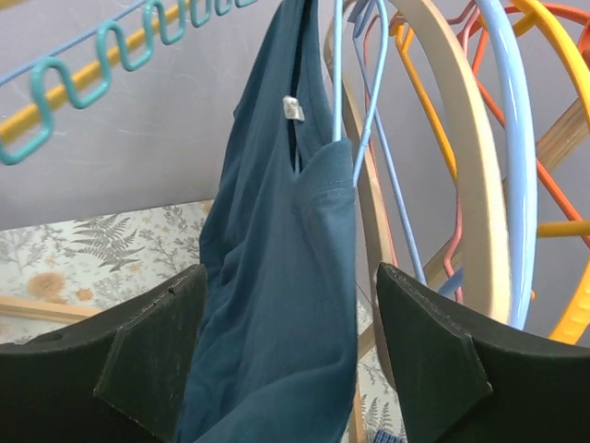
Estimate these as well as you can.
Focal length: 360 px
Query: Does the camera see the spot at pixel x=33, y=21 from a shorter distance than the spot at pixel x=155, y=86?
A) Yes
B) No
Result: A
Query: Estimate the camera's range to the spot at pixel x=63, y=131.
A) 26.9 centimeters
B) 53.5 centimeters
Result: B
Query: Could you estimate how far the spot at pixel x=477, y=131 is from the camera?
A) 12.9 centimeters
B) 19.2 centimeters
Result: A
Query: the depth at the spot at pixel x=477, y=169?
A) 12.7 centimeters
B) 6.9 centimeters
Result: A
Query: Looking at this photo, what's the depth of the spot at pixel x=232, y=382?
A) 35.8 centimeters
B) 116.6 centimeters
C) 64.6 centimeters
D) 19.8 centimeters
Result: A
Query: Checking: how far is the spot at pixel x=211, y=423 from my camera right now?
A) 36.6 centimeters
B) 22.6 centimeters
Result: A
